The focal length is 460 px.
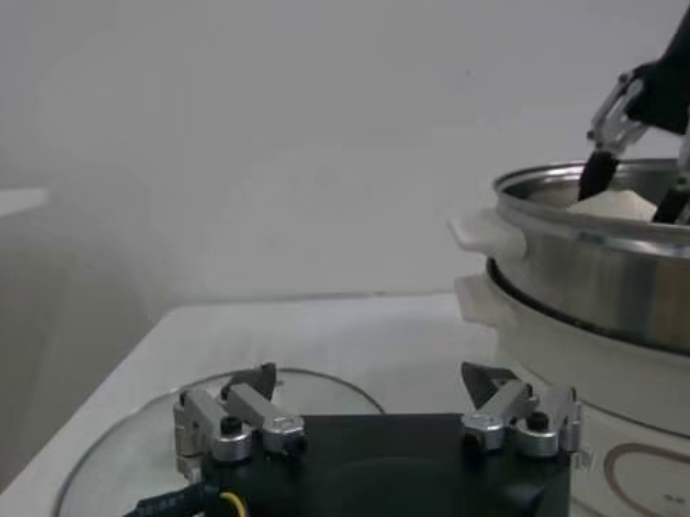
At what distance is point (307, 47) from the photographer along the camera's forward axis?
2.047ft

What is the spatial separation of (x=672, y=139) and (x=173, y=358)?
0.76 metres

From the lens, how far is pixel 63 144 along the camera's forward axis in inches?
26.34

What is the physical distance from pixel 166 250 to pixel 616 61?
705 millimetres

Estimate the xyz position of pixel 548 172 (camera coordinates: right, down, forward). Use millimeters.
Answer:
(202, -85, 456)

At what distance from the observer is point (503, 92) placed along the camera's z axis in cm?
64.1

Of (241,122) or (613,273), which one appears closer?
(613,273)

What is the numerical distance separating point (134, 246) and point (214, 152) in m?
0.20

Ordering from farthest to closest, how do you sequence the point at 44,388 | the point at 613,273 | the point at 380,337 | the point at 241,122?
the point at 44,388 > the point at 241,122 > the point at 380,337 > the point at 613,273

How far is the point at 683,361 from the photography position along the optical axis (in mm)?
249

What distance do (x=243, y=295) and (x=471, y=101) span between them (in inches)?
17.76

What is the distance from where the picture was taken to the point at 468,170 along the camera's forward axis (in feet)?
2.23

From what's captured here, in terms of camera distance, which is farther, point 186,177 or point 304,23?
point 186,177

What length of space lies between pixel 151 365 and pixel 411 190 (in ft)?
1.41

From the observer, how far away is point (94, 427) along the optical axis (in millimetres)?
463

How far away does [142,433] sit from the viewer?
0.45 metres

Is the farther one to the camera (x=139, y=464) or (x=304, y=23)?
(x=304, y=23)

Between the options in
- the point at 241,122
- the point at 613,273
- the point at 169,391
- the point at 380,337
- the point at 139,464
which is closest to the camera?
the point at 613,273

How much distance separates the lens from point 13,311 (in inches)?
29.77

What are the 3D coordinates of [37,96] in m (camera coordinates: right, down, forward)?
(-0.434, -0.229, 0.647)

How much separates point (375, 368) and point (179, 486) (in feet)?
0.80

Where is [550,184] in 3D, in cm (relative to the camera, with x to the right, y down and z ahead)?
(20.2, -7.3, 45.3)

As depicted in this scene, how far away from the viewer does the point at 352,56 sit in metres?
0.63
